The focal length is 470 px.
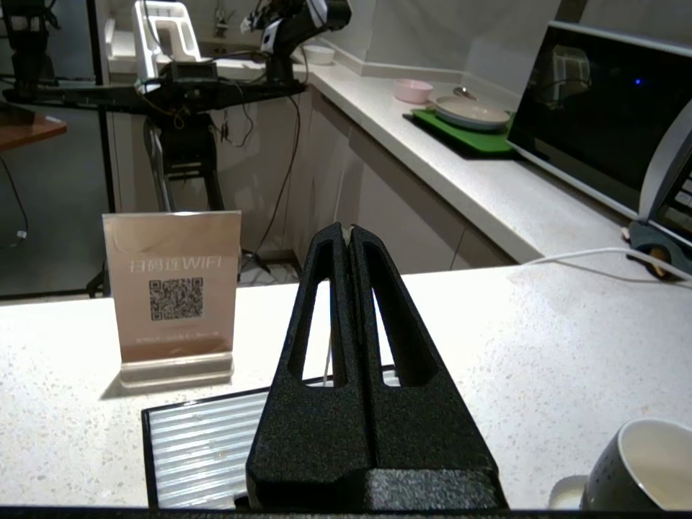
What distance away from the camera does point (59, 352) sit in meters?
0.405

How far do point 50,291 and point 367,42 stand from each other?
144.7 centimetres

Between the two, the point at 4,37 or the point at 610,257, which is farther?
the point at 4,37

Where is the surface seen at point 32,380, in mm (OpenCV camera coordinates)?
(-266, 104, 375)

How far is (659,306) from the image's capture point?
0.657 m

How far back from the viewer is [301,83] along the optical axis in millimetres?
1448

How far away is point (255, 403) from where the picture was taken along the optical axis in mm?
221

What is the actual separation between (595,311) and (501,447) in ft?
0.961

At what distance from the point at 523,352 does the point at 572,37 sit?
681mm

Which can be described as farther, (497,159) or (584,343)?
(497,159)

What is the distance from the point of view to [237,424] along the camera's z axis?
0.679 feet

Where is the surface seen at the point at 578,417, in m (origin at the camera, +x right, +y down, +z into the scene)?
(0.221, 0.151, 0.464)

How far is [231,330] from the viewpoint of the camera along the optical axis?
0.425 meters

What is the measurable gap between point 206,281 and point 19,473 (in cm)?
19.0

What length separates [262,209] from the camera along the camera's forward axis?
74.49 inches

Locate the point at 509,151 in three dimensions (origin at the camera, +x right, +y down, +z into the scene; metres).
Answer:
(0.363, -0.242, 1.090)

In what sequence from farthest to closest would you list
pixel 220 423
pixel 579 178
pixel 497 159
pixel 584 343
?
pixel 497 159 → pixel 579 178 → pixel 584 343 → pixel 220 423

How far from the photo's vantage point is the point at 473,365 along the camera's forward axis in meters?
0.499

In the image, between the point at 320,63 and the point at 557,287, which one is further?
the point at 320,63

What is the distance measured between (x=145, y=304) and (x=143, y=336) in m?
0.035

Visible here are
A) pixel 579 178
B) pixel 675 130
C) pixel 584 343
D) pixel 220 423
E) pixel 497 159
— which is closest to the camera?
pixel 220 423

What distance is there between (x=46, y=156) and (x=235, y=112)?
0.656 m

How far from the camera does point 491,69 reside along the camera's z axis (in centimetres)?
163.5
